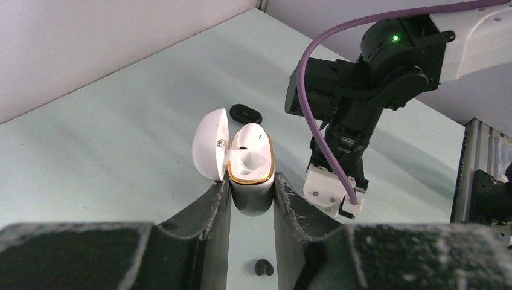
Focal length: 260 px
- grip width for the white earbud at [251, 138]: 0.015 m
- required jaw opening for the lid at [212, 132]: 0.018 m
- the lid at [212, 132] camera depth: 0.131 m
- distance between the white earbud at [251, 138] and the white charging case at [246, 160]: 0.014 m
